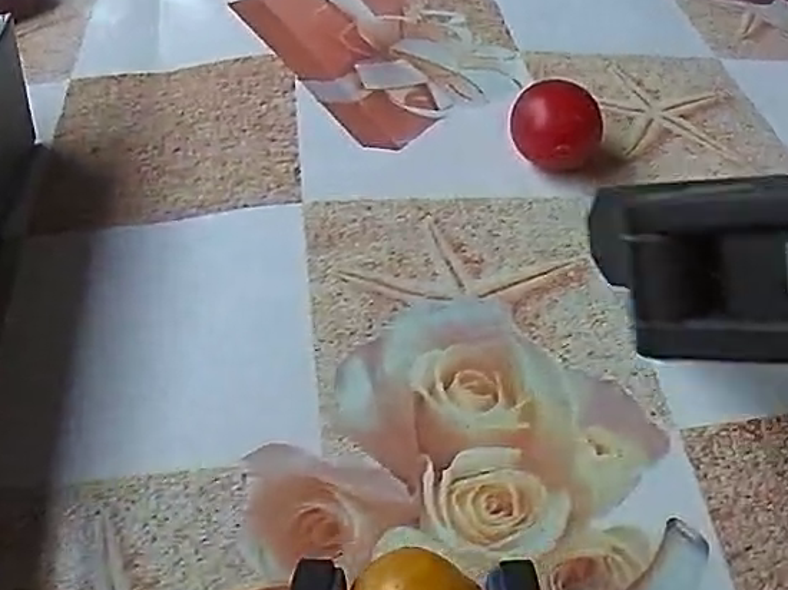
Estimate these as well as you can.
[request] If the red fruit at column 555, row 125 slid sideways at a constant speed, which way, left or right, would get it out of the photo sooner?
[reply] right
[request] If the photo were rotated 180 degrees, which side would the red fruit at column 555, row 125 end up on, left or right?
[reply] left
